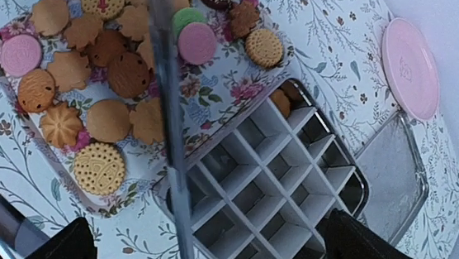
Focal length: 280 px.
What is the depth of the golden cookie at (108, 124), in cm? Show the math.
Physical span ≈ 3.9 cm
Edge pixels: (108, 99), (108, 141)
Span in pixels = 141 − 99 = 42 px
Depth = focal length × physical span ÷ span in pixels = 280 × 3.9 ÷ 42 = 26.0 cm
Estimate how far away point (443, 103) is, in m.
0.476
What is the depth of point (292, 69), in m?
0.346
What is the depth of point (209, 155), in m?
0.276
